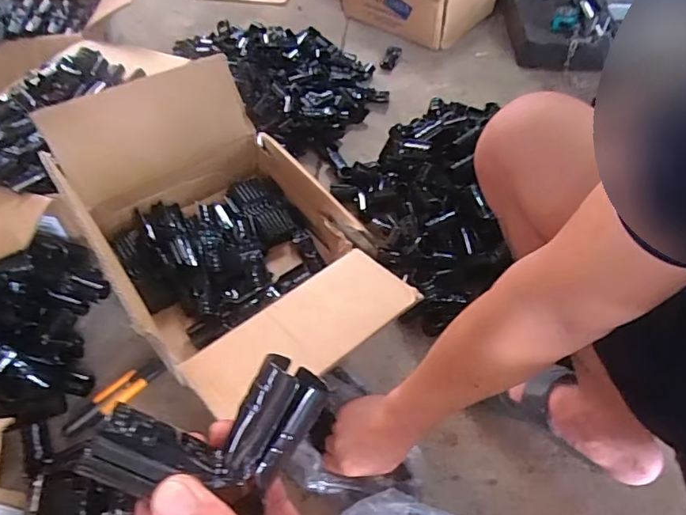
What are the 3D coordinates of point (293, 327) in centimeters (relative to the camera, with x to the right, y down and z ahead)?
(-6.3, 8.9, 63.5)

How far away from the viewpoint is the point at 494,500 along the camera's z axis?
0.649m

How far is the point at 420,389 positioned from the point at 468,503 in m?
0.245

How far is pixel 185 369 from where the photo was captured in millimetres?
617

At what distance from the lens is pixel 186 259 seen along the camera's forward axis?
74.8 cm

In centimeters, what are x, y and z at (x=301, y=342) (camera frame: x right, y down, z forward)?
(-5.2, 10.7, 61.8)

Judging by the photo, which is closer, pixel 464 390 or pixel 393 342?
pixel 464 390

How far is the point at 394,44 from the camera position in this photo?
1291mm

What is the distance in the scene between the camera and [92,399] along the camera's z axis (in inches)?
28.24

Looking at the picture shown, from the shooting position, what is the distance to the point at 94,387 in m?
0.741

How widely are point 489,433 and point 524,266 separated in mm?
381

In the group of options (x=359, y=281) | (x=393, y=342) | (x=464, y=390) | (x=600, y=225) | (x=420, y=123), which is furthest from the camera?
(x=420, y=123)

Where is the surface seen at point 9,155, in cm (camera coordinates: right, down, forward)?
(-55.3, -17.0, 82.1)

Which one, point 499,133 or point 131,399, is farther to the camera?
point 131,399

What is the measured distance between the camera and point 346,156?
1.087 meters

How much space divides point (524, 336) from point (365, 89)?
884mm

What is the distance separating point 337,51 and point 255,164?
1.712 feet

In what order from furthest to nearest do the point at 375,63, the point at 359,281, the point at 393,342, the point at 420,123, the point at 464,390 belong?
1. the point at 375,63
2. the point at 420,123
3. the point at 393,342
4. the point at 359,281
5. the point at 464,390

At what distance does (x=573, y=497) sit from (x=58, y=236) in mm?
908

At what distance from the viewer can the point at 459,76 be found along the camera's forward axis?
1.235m

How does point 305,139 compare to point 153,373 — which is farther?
point 305,139

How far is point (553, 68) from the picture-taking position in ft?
4.103

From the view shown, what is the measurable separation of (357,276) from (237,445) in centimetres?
48.4
